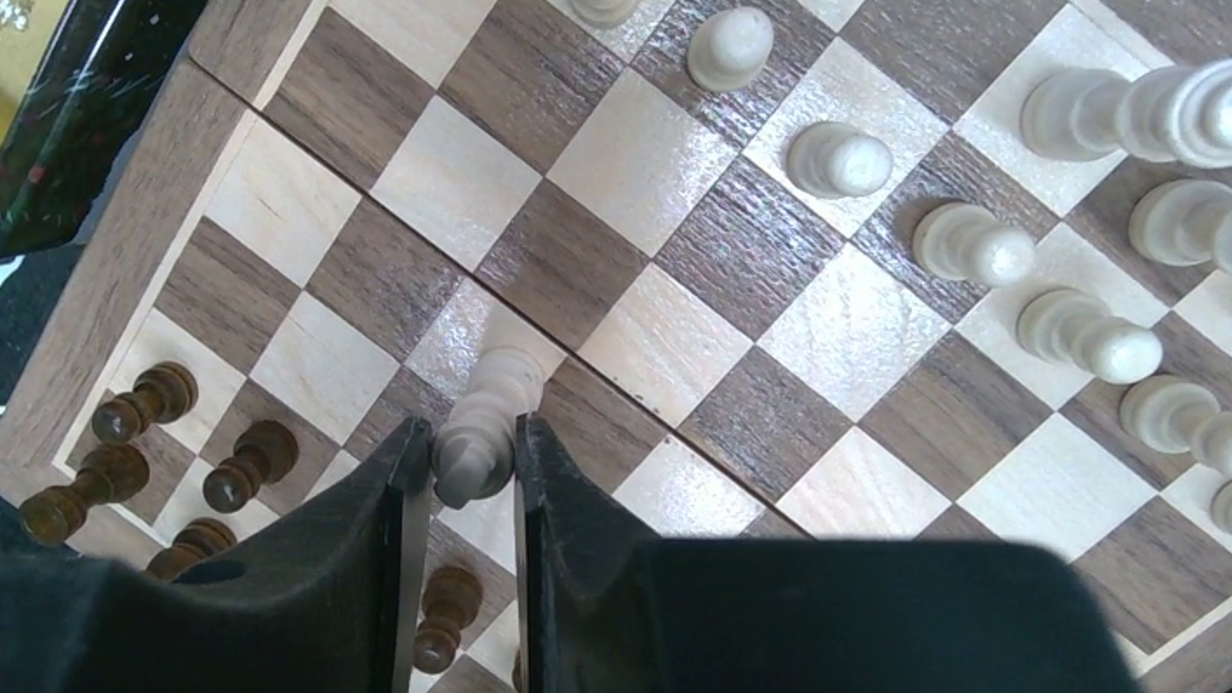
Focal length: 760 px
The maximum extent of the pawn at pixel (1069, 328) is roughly 2.7 centimeters.
